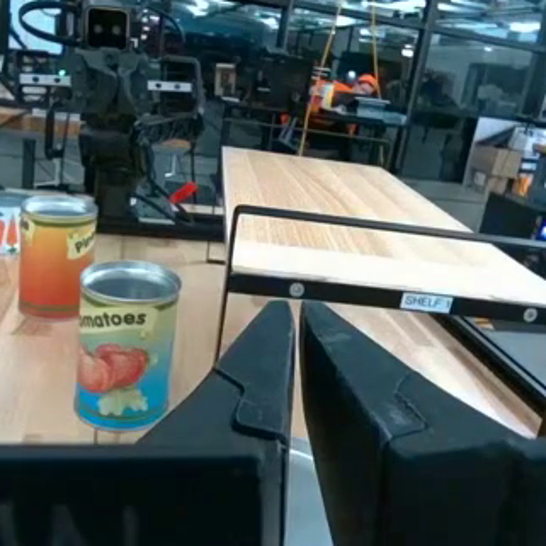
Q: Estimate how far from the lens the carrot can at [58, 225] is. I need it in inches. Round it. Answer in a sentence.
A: From where the picture was taken, the carrot can at [58, 225] is about 18 in away.
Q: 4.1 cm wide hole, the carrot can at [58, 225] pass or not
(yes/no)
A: No.
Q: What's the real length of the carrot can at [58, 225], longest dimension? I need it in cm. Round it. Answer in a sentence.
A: Judging from the image, the carrot can at [58, 225] is about 11 cm long.
